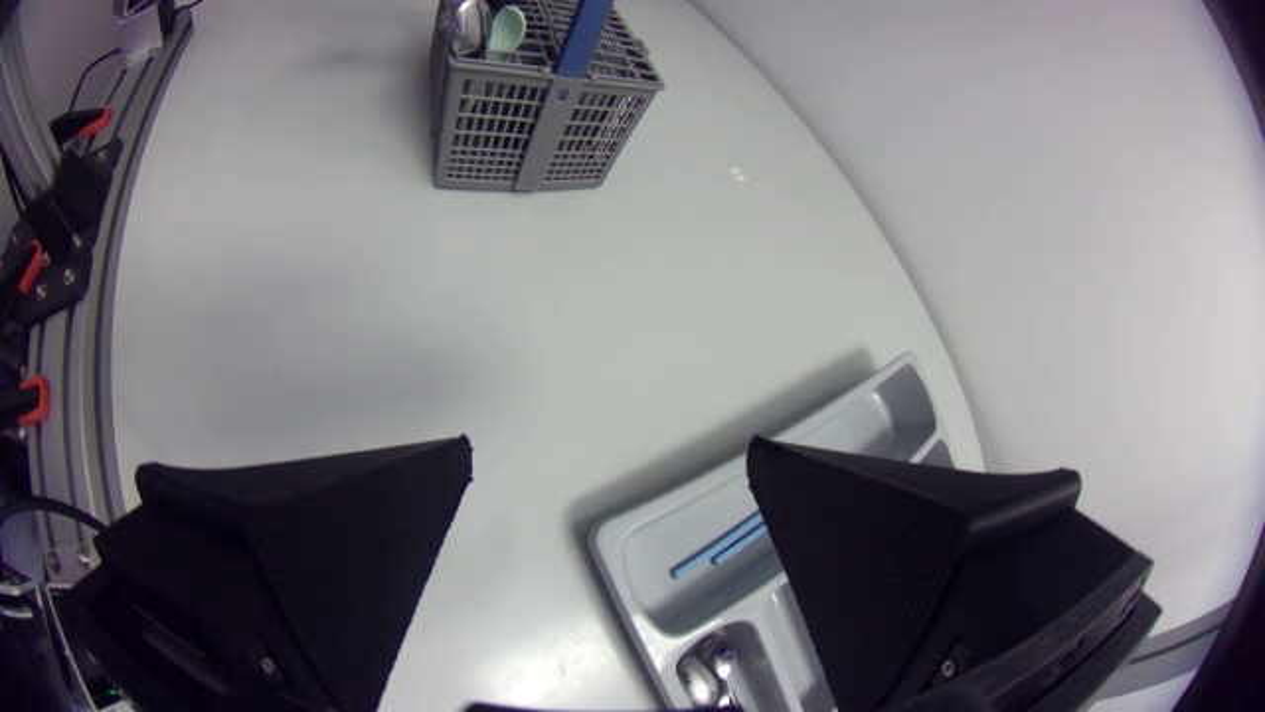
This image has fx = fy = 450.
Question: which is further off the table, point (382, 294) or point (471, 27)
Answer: Point (471, 27) is higher.

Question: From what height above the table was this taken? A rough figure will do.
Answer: It's 0.27 metres up.

